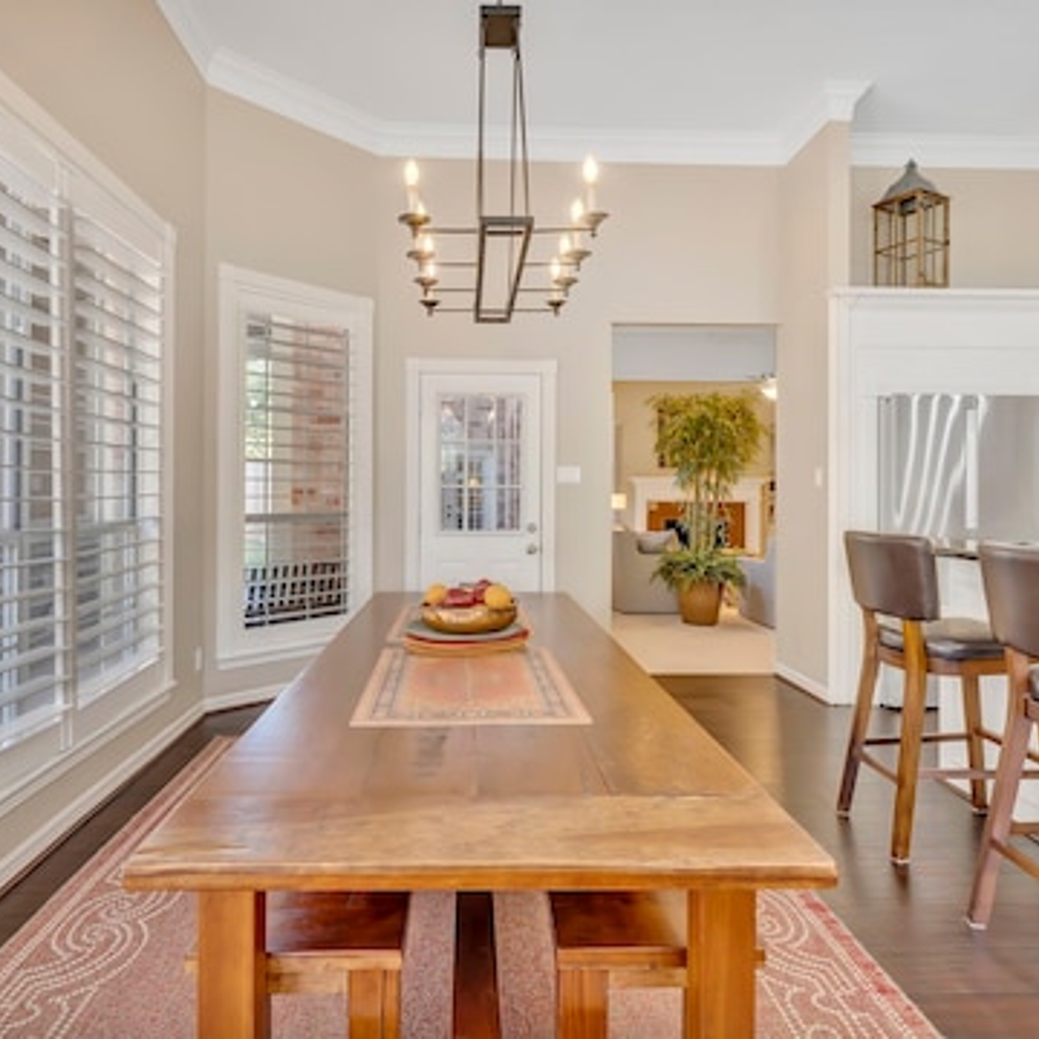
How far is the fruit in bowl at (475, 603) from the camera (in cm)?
235.0
